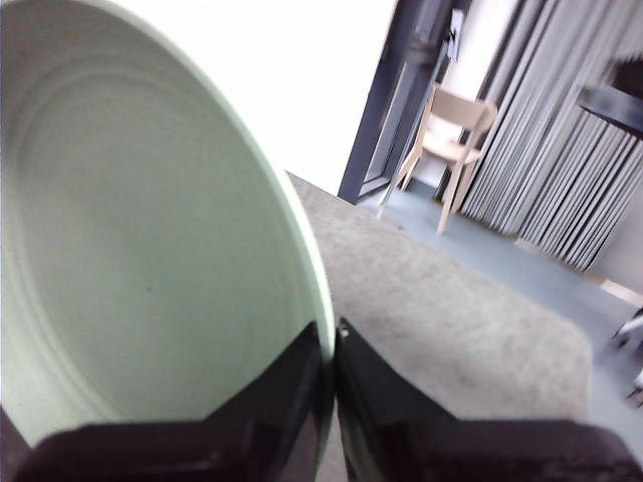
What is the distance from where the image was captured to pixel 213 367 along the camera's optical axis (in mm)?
169

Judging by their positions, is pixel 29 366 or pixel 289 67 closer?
pixel 29 366

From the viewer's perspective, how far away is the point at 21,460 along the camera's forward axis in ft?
1.081

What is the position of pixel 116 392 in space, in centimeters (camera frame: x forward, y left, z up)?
(18.7, 8.7, -6.1)

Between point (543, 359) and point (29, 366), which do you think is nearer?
point (29, 366)

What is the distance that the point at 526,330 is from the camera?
28.31 inches

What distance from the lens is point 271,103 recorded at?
109.6 cm

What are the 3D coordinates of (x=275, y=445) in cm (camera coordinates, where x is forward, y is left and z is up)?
(7.0, 0.8, -3.1)

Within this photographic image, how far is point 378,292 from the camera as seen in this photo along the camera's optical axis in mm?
687

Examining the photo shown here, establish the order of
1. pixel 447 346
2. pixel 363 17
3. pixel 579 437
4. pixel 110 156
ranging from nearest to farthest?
pixel 579 437
pixel 110 156
pixel 447 346
pixel 363 17

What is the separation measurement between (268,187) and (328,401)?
6.1cm

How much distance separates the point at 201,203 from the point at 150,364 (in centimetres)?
7.3

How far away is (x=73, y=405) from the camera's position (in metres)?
0.187

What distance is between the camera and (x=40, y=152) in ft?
0.542

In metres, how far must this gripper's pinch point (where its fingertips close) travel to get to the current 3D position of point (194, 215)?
0.060

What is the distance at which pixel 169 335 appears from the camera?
0.173 metres

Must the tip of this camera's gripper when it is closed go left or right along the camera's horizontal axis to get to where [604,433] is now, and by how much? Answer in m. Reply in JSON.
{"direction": "right", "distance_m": 0.034}

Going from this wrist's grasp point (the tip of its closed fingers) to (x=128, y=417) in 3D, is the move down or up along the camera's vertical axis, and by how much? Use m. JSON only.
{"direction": "down", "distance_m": 0.044}

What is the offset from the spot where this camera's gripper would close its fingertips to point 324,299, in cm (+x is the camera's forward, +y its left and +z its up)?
(-1.5, 0.1, 1.2)

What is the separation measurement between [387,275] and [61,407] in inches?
23.09

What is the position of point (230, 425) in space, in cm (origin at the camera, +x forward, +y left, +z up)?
(5.8, 1.2, -2.3)

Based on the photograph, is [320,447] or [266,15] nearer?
[320,447]

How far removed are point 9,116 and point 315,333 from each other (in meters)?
0.133

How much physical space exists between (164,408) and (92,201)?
0.084 m

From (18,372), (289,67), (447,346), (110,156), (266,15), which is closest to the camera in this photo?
(110,156)

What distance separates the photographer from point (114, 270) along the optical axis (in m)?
0.174
